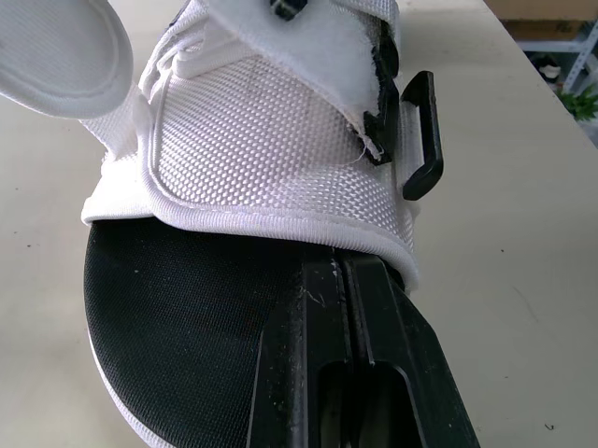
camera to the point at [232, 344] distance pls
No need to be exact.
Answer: That's 9 cm.
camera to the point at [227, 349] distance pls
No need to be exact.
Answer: That's 9 cm.
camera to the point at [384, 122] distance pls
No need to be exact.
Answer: That's 9 cm.
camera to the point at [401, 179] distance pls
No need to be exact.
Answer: That's 10 cm.
